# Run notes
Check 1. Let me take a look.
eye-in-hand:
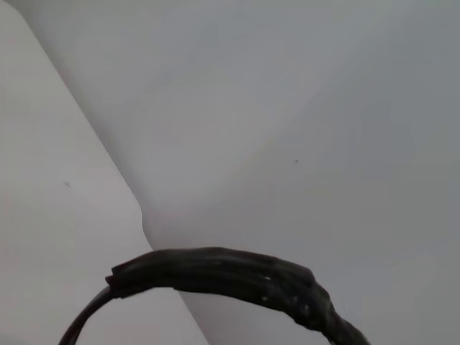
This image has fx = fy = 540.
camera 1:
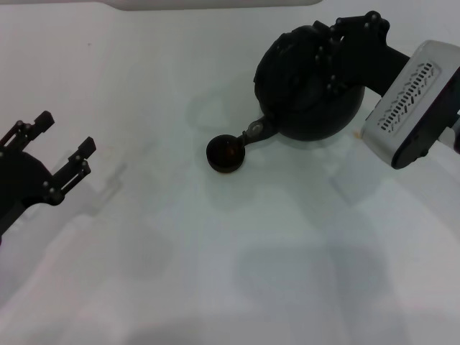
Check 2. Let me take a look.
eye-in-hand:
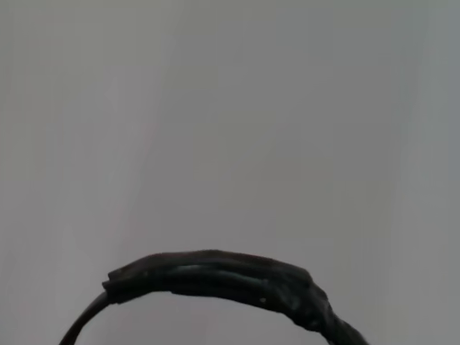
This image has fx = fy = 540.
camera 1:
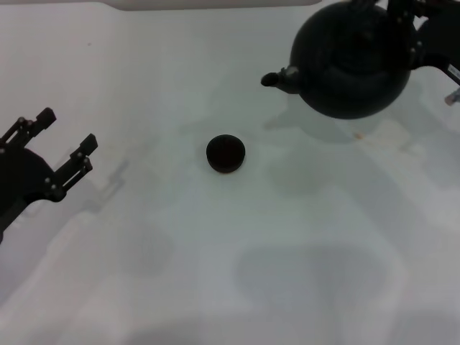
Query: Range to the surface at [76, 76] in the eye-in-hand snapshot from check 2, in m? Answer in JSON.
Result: {"answer_m": 0.609}
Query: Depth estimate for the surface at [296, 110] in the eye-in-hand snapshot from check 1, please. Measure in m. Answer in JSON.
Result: {"answer_m": 0.504}
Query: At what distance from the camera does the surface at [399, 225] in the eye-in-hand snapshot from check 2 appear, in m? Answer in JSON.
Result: {"answer_m": 0.417}
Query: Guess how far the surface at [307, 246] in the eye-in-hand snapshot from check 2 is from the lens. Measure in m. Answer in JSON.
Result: {"answer_m": 0.455}
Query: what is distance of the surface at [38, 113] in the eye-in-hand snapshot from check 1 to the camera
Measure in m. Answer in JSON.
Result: {"answer_m": 0.553}
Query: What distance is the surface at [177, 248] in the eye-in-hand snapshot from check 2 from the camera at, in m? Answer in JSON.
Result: {"answer_m": 0.522}
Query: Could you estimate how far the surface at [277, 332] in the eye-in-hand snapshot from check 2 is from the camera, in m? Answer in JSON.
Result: {"answer_m": 0.465}
